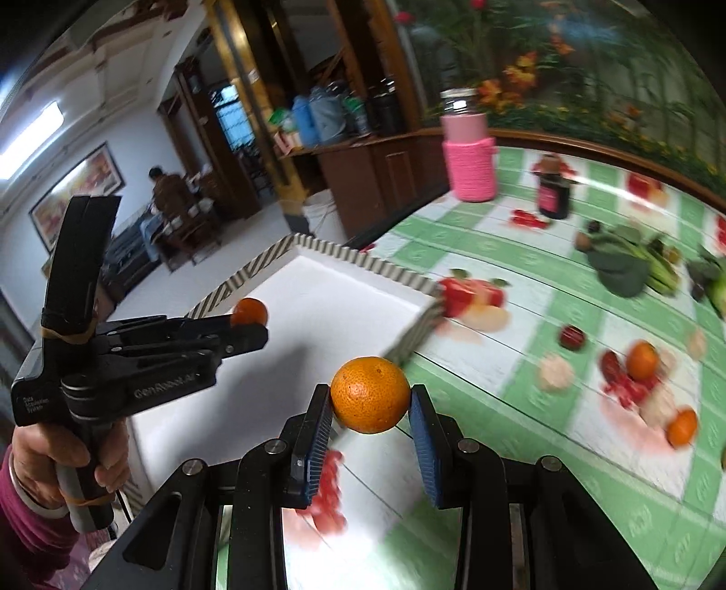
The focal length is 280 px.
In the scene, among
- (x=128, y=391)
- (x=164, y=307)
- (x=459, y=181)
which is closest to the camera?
(x=128, y=391)

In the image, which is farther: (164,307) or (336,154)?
(164,307)

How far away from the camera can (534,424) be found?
0.159 meters

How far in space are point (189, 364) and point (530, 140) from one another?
1227 mm

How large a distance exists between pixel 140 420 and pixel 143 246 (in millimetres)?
4563

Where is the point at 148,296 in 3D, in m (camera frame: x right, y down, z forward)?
(-2.617, -0.322, 2.637)

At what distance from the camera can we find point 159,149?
3035 mm

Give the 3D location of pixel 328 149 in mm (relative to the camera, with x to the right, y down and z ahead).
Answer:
(-201, -946, 1312)

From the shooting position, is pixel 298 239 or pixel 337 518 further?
pixel 298 239

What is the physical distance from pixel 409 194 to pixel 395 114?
1.472 ft

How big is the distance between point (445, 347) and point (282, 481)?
182mm

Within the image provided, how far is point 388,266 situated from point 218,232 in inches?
140.74

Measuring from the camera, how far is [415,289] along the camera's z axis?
0.247m

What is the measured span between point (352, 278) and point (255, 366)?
139 mm

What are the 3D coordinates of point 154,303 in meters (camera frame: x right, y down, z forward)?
(-2.280, -0.214, 2.405)

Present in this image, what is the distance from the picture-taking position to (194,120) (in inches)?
89.65

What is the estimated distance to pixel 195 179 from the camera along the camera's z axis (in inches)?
126.22

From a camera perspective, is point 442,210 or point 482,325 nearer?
point 482,325

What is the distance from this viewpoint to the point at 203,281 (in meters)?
2.301

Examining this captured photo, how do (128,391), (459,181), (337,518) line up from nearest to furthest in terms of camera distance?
(128,391) → (337,518) → (459,181)

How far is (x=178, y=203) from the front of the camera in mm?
2284

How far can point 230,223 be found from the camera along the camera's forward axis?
11.007 ft

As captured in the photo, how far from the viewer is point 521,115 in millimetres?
785
